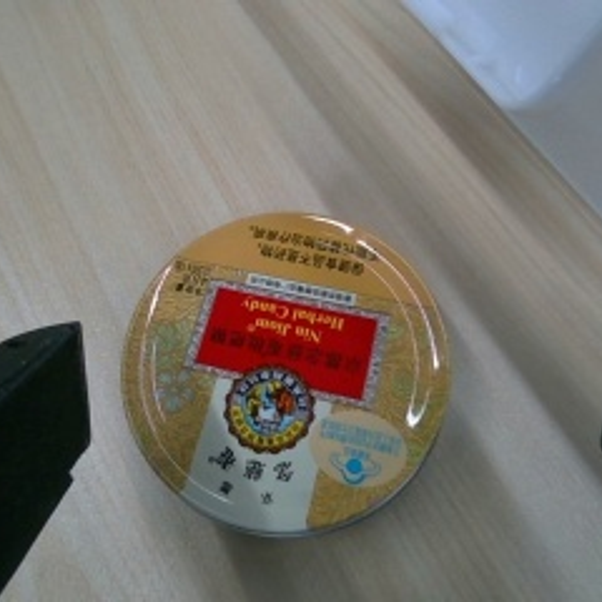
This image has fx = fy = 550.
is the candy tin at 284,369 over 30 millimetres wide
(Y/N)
Y.

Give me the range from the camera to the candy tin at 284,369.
0.115 metres.

